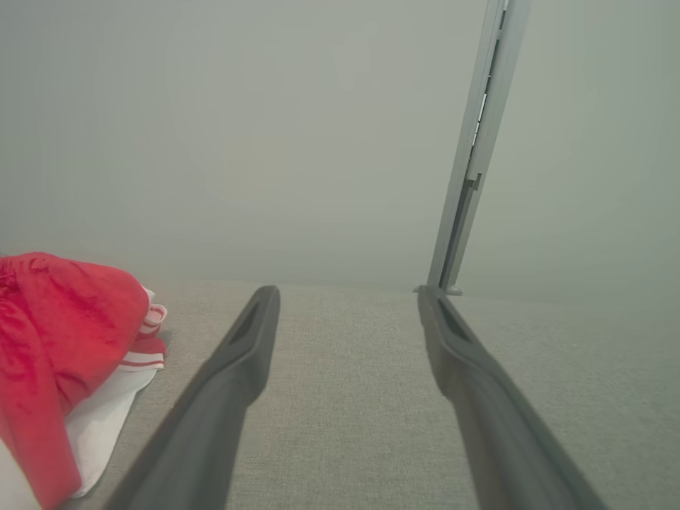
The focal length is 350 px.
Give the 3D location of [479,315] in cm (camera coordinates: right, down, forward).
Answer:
(17.5, 7.6, 42.7)

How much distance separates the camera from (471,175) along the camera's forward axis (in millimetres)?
689

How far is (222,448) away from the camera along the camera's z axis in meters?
0.07

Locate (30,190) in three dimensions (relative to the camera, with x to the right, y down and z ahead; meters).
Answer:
(-0.598, -0.124, 0.683)

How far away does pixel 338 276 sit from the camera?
764mm

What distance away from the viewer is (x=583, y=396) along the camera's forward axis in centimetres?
29.8

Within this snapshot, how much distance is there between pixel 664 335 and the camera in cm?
42.5

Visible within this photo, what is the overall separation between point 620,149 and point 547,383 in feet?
1.98

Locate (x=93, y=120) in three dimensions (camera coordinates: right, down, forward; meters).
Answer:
(-0.437, -0.240, 0.634)

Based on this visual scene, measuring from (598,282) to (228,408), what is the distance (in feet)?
3.12

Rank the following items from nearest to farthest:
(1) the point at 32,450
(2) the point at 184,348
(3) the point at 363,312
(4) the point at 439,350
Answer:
(4) the point at 439,350 → (1) the point at 32,450 → (2) the point at 184,348 → (3) the point at 363,312

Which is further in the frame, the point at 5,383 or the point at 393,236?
the point at 393,236

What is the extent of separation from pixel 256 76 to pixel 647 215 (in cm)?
84.4

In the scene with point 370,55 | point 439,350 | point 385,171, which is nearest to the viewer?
point 439,350

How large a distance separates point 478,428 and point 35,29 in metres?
0.84

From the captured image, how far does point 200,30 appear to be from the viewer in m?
0.58

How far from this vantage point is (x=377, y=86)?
24.44 inches

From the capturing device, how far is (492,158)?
26.55 inches

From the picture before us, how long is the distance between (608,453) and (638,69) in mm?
701

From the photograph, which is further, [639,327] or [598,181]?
[598,181]

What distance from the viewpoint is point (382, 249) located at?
2.433 feet

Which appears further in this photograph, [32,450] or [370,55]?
[370,55]

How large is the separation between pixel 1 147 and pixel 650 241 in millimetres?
1338
